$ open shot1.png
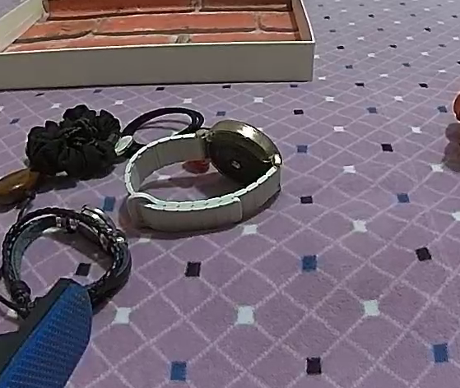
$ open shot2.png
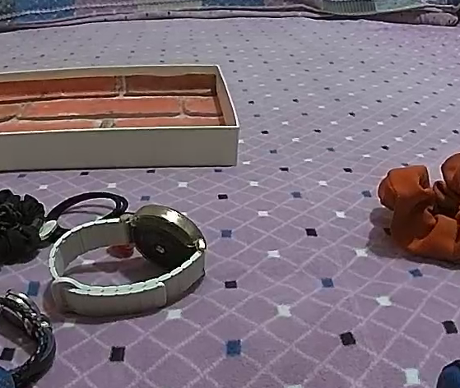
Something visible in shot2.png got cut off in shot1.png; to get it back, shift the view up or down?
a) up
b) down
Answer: a
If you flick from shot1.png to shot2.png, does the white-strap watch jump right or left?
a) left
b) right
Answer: a
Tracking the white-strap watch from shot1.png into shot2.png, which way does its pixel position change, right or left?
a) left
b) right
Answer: a
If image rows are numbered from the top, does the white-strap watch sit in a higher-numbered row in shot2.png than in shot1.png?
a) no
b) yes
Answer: b
